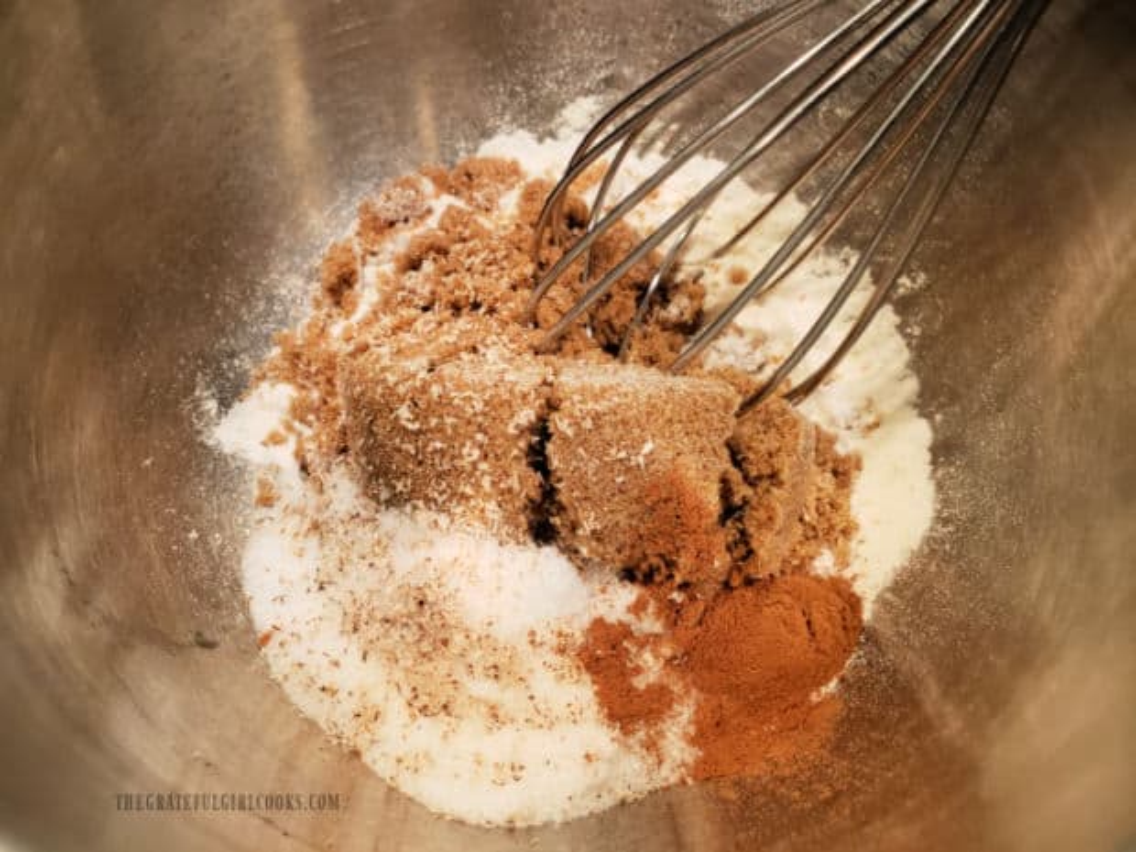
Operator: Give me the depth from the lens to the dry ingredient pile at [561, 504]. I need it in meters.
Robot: 0.212 m
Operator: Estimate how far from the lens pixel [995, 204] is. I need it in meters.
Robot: 0.234 m
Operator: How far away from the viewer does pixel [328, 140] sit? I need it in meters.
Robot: 0.254 m
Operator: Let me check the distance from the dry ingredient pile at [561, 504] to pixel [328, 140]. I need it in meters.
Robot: 0.105 m
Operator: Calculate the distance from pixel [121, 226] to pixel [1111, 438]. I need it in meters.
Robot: 0.199 m
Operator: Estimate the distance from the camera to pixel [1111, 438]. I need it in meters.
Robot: 0.214 m
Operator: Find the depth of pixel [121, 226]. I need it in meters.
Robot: 0.226 m
